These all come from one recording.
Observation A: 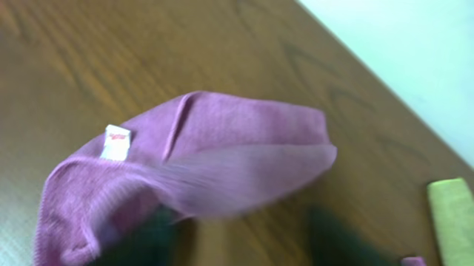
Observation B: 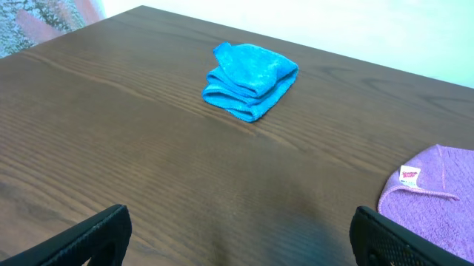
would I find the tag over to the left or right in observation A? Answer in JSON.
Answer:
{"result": "left"}
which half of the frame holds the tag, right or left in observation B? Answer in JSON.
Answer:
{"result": "right"}
